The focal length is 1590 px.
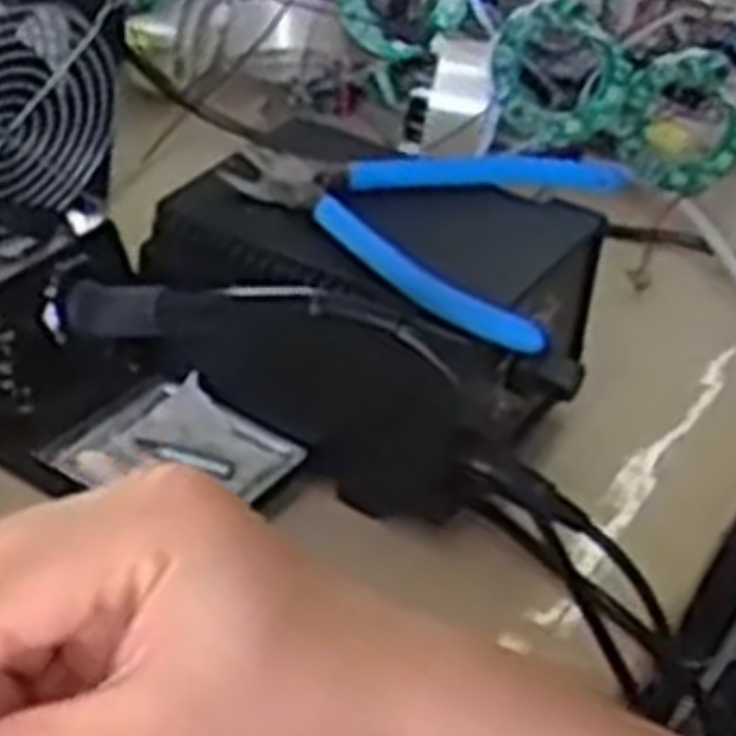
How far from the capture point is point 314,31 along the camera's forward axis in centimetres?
78.9

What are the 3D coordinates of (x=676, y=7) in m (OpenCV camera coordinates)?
(0.155, -0.181, 0.806)

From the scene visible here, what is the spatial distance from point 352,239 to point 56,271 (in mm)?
105

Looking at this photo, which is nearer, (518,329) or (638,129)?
(518,329)

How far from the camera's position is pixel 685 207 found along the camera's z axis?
2.524 feet

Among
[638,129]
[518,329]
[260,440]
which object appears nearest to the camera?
[518,329]

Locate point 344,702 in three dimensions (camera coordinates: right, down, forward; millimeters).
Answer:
(-6, 82, 390)

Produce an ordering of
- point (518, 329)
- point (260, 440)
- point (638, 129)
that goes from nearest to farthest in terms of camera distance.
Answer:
point (518, 329) < point (260, 440) < point (638, 129)

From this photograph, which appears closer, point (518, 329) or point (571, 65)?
point (518, 329)

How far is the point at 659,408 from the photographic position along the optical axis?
733 millimetres

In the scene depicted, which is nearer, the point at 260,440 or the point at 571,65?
the point at 260,440

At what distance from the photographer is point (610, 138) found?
0.756 meters

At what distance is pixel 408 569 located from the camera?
58.8 centimetres

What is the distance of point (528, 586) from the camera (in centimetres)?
58.7

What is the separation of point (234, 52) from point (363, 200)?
0.249 metres

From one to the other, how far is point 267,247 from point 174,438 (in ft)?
0.254

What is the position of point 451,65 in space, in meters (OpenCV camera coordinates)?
(0.040, -0.144, 0.759)

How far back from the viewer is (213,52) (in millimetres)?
801

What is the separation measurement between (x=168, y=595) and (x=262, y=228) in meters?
0.221

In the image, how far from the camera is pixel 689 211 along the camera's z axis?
768 mm

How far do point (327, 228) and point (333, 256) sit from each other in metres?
0.016

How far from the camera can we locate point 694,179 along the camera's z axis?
0.775 m

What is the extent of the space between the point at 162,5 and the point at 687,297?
0.292 meters
